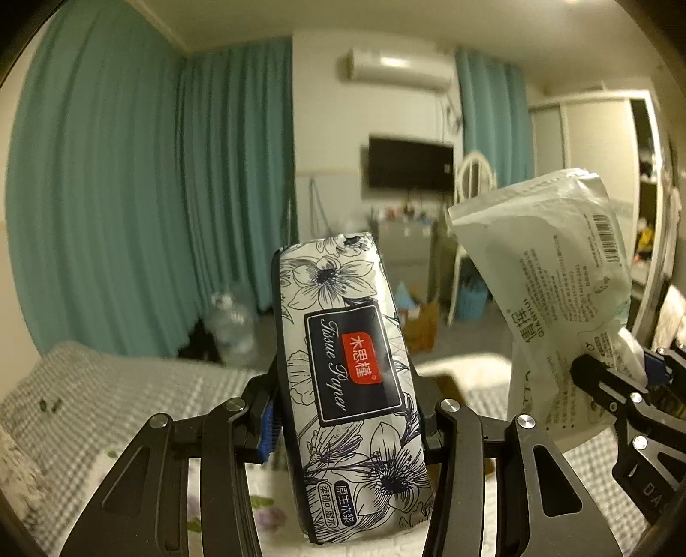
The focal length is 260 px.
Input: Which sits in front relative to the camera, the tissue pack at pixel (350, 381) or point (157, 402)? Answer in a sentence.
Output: The nearer one is the tissue pack at pixel (350, 381).
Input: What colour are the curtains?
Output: The curtains are teal.
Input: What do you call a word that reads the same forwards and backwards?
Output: It is called a palindrome.
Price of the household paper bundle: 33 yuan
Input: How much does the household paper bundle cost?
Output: 33 yuan
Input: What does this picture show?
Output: A black gripper holds a flower-patterned tissue paper pack in a bedroom, with another gripper holding a pale plastic package on the right.
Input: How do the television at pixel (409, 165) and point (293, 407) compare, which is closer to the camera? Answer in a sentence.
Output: Point (293, 407) is closest.
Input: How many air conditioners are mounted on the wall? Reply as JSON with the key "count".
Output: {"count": 1}
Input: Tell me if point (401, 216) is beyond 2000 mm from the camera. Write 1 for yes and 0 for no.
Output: 0
